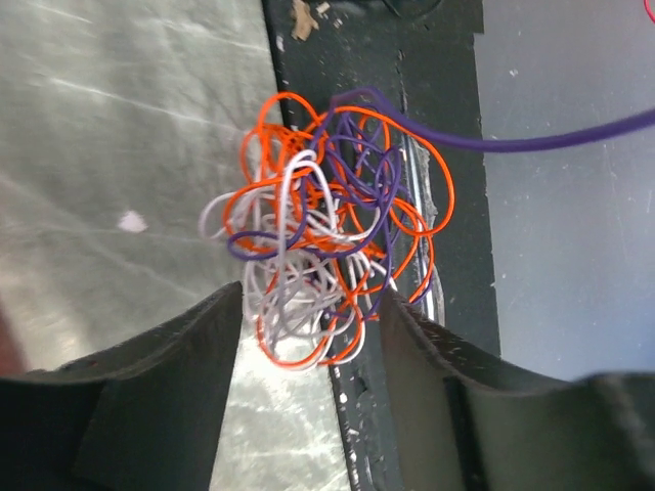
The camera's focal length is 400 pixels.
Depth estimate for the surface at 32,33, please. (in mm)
Roughly 141mm.
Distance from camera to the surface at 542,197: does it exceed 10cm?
yes
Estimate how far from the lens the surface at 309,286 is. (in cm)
Somewhere near 17.6cm.
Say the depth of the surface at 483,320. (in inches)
Depth: 10.0in.
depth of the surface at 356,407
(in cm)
The camera is 22.4cm from the surface at 356,407.
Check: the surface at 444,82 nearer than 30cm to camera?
yes
